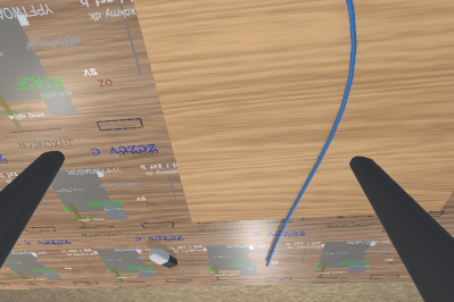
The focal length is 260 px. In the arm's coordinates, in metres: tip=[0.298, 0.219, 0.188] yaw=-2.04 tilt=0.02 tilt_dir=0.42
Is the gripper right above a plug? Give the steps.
Plug: pixel (163, 258)
Going straight down, the gripper lands at: (211, 48)
Gap right in the image ≈ -0.056 m
Gap up in the image ≈ -0.279 m
Image right, in the arm's axes = (cos(yaw), sin(yaw)) = (cos(-2.04), sin(-2.04)) = (-0.452, -0.892)
Image up, in the arm's axes = (-sin(yaw), cos(yaw)) = (0.892, -0.452)
Move = gap right × image right + gap up × image up = -0.056 × (-0.452, -0.892) + (-0.279) × (0.892, -0.452) = (-0.224, 0.176) m
Goal = tip + move = (0.298, 0.219) + (-0.224, 0.176) = (0.074, 0.395) m
Length of the move = √((-0.224)² + 0.176²) = 0.285 m
Lined up (within 0.02 m)? 0.285 ≥ 0.02, so no
